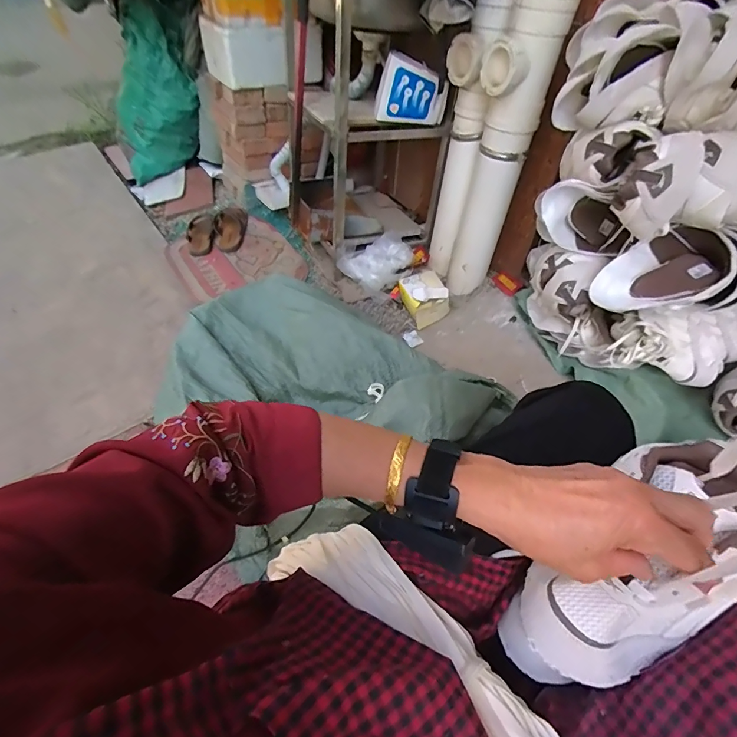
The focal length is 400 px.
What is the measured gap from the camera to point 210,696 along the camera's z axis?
0.600 ft

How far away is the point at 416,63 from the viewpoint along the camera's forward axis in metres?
0.972

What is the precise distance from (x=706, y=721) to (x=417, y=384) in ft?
1.570

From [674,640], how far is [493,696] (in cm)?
14.0

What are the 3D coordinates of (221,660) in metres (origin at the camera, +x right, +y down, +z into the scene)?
(-0.072, 0.143, 0.198)

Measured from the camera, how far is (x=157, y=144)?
5.918 ft

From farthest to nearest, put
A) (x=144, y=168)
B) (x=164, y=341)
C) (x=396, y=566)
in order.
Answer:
(x=144, y=168), (x=164, y=341), (x=396, y=566)

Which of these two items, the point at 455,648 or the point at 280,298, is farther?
the point at 280,298

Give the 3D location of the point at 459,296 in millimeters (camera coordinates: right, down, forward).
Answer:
(263, -210, 1172)

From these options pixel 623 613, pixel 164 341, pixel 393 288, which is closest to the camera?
pixel 623 613

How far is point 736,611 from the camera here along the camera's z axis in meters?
0.285

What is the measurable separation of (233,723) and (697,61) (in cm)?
92.2

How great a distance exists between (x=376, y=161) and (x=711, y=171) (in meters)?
1.108

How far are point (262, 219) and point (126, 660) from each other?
1506 mm

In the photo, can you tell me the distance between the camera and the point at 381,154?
1.444 meters

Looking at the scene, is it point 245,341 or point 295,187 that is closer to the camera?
point 245,341

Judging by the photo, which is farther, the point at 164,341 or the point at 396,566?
the point at 164,341

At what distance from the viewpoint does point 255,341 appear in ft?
2.996

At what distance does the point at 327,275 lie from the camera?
1.300 metres

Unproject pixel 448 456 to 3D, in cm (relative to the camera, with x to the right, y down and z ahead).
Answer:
(5.6, 6.1, 28.1)

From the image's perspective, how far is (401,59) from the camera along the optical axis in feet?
3.148

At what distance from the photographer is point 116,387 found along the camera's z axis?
103.5 centimetres

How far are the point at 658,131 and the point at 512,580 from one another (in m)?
0.745
